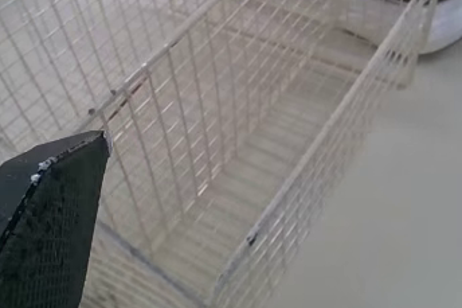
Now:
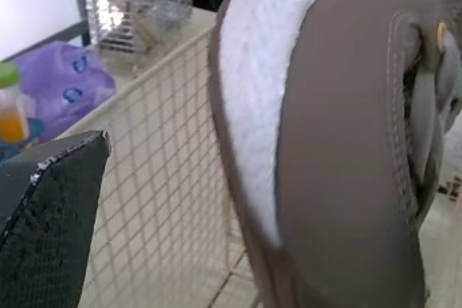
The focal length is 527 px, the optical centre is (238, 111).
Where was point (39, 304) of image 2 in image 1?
on the gripper
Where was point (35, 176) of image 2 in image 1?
on the gripper
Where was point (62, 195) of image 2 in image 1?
on the gripper
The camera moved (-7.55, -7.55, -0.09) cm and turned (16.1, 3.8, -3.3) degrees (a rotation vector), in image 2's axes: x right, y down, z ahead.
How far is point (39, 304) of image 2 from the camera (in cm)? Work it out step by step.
Same point in image 1: it moves with the camera, so can't triangulate
Depth by eye: about 7.1 cm
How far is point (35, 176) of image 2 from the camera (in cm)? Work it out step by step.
Same point in image 1: it moves with the camera, so can't triangulate
Depth by eye: about 7.3 cm
